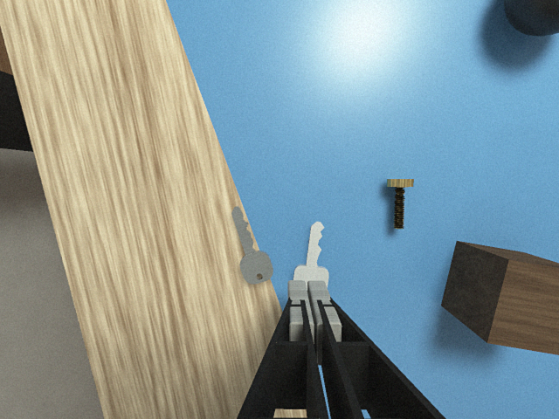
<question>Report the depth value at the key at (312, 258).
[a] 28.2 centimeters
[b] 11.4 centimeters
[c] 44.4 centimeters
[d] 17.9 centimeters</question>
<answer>d</answer>
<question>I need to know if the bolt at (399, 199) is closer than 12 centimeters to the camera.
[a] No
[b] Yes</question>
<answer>a</answer>
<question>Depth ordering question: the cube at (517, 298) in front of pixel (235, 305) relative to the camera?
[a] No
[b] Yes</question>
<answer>b</answer>
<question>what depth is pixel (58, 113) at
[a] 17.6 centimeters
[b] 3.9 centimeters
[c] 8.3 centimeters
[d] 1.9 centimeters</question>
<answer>a</answer>
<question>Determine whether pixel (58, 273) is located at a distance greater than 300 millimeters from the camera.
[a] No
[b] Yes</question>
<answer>b</answer>
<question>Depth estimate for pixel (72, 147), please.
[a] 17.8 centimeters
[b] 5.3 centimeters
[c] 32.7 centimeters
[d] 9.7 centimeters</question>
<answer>a</answer>
